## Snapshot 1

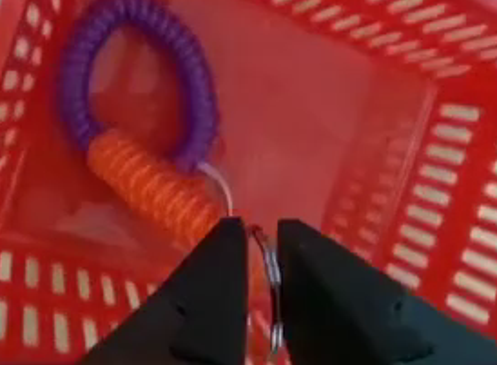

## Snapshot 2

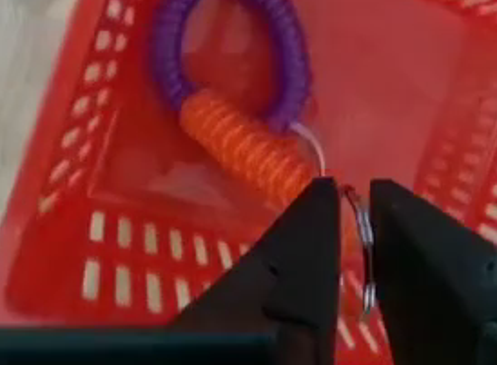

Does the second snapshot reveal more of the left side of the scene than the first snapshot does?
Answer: Yes.
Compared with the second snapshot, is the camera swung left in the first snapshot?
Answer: No.
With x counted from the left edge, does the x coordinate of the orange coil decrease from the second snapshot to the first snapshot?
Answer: Yes.
